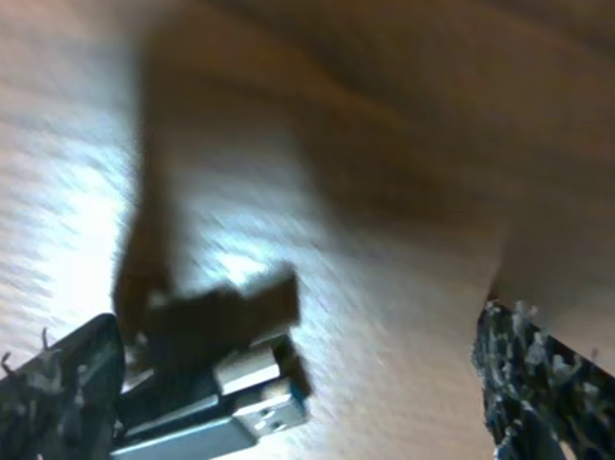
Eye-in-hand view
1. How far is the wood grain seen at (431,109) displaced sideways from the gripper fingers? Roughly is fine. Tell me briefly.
Just about 2 centimeters to the right.
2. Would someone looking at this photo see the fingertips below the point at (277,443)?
No.
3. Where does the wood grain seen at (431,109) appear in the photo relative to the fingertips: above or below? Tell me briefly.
In the photo, the wood grain seen at (431,109) is above the fingertips.
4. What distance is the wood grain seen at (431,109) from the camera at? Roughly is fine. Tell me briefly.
It's roughly 8 centimeters from the lens.
